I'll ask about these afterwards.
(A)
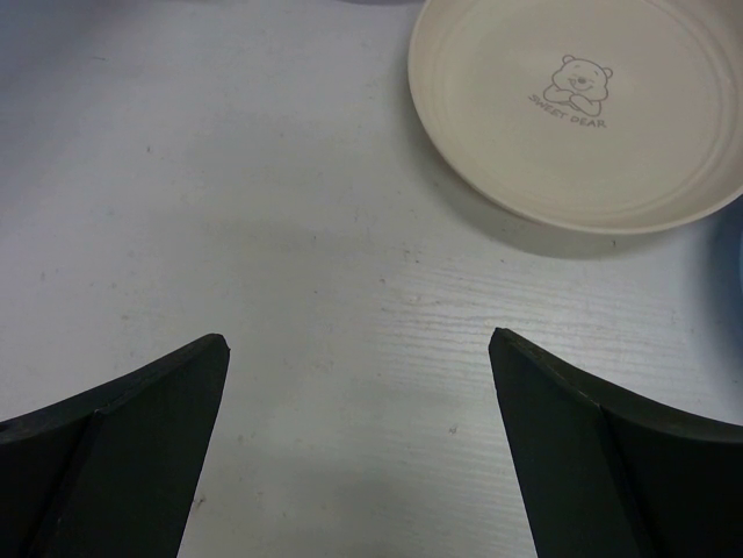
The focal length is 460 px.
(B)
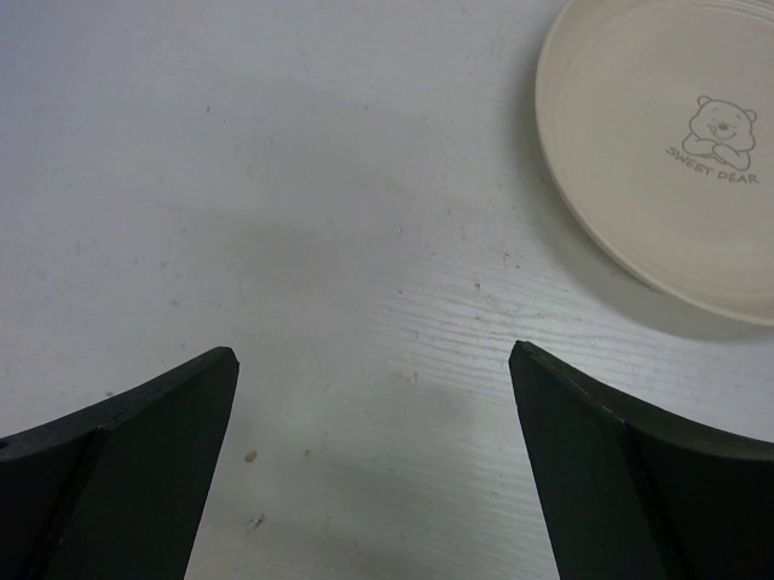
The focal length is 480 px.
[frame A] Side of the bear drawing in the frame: right.
